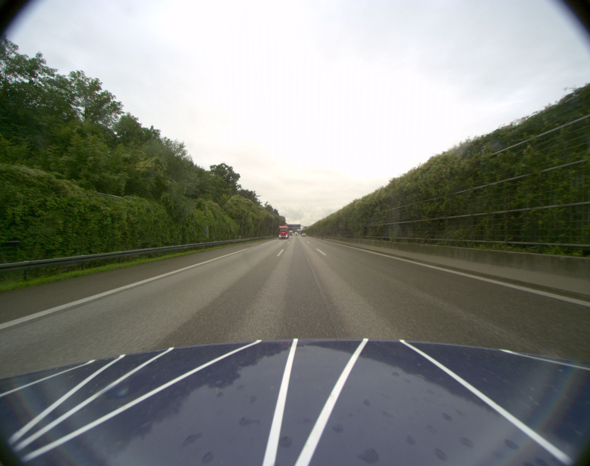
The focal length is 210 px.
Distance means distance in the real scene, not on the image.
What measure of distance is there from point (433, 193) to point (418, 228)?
8.58 ft

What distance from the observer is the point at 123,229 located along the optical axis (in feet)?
44.1

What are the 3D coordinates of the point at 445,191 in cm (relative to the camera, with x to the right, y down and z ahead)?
(660, -192, 918)

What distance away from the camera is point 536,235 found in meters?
5.85

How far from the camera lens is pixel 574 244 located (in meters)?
5.27

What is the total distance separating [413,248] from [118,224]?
56.6 feet

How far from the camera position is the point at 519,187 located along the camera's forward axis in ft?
21.4

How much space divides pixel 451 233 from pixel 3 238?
727 inches

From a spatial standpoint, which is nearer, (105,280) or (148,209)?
(105,280)

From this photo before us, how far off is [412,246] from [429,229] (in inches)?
67.0

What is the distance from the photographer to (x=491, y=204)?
726 centimetres

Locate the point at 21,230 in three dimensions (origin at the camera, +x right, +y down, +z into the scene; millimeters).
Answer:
(-11333, -204, 8565)

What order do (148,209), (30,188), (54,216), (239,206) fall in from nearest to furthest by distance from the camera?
(30,188) → (54,216) → (148,209) → (239,206)

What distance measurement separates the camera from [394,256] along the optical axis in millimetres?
12499

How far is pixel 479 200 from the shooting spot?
7.89m

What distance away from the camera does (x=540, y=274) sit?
520 centimetres

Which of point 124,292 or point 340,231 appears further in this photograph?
point 340,231

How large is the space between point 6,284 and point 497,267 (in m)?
17.8

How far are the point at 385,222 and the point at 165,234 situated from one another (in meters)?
18.2

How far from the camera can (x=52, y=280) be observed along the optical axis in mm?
8224

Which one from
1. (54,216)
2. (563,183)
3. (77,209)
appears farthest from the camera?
(77,209)

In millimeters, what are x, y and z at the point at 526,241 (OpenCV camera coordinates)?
(6920, 194, 6229)

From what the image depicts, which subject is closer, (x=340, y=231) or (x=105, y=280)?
(x=105, y=280)
